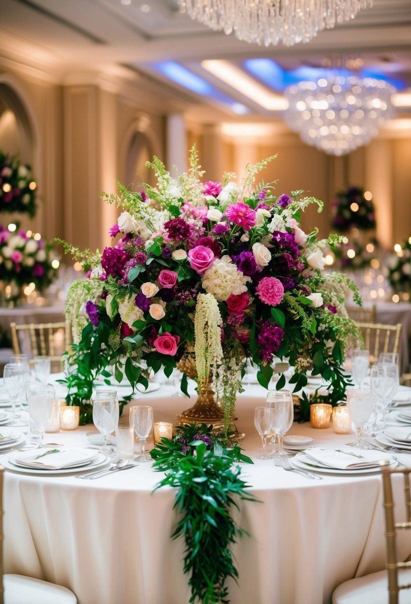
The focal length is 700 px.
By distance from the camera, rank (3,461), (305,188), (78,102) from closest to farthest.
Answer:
(3,461)
(78,102)
(305,188)

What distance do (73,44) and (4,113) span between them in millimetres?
1850

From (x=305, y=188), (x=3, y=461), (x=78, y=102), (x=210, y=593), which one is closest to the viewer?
(x=210, y=593)

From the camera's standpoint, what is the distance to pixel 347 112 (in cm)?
825

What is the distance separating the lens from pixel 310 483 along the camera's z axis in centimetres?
191

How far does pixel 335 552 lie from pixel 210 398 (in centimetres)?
77

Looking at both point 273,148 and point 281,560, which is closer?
point 281,560

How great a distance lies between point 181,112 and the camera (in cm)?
1101

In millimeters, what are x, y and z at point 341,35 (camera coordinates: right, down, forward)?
(1261, -2469, 6508)

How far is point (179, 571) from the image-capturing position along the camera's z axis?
1.86 m

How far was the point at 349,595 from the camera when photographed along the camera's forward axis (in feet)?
6.23

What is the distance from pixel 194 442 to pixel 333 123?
6.97 m

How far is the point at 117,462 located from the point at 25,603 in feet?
1.50

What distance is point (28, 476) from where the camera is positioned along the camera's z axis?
1.99 meters

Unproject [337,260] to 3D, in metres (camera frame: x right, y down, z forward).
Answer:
(1.59, -0.50, 8.48)

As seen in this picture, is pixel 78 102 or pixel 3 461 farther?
pixel 78 102

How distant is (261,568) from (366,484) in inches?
14.8

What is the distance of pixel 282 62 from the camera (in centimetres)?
969

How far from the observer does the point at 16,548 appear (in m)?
2.02

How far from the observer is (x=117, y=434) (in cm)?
219

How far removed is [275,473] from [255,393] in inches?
45.1

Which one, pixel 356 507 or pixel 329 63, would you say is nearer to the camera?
pixel 356 507

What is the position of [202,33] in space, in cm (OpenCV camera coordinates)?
(-3, -258, 674)
